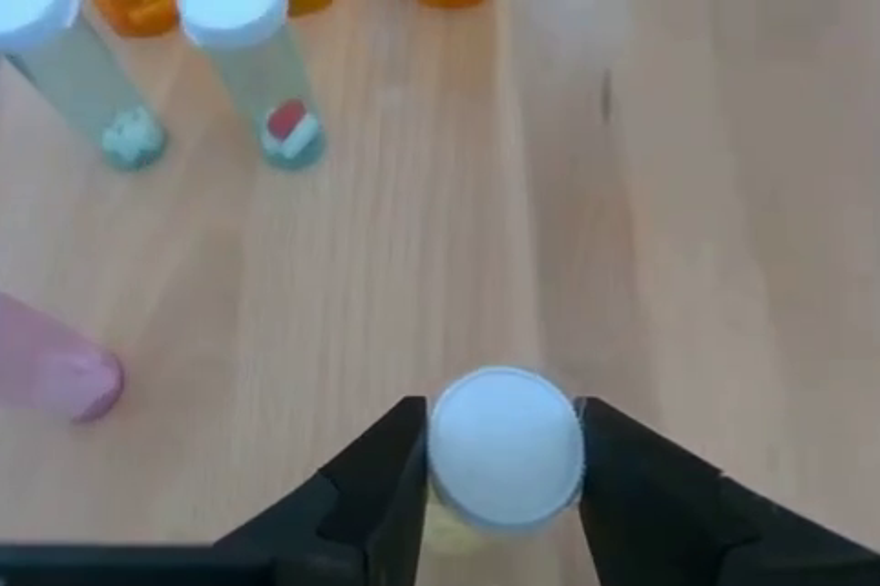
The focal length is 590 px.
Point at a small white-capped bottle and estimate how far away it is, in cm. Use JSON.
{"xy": [37, 30], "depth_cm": 14.9}
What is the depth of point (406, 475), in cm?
7.7
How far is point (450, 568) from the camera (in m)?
0.15
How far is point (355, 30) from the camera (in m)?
0.22
